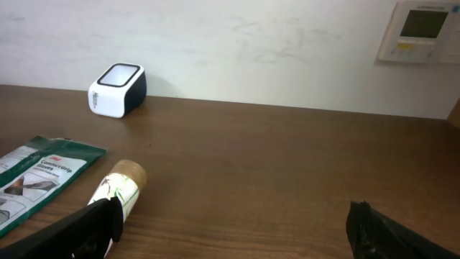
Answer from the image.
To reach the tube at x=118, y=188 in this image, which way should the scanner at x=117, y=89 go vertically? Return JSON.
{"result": "down"}
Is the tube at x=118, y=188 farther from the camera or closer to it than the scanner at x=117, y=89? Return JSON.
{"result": "closer"}
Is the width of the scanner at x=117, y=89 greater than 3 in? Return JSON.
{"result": true}
